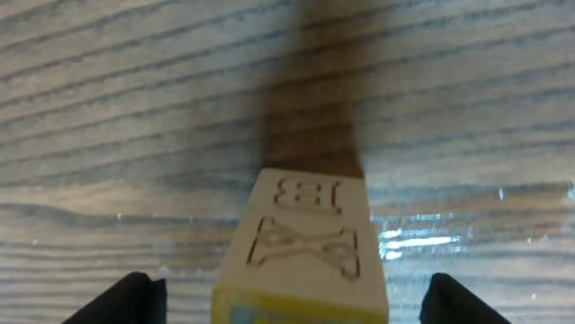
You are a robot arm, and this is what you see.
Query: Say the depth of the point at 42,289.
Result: ~0.157m.
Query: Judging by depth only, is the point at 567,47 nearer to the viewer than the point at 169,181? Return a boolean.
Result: True
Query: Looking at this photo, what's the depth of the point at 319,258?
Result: ~0.085m.
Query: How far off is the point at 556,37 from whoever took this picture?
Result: ~0.109m.
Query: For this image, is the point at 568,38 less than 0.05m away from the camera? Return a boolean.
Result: False
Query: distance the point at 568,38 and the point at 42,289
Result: ~0.183m.
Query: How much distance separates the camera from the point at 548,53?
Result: ~0.110m.
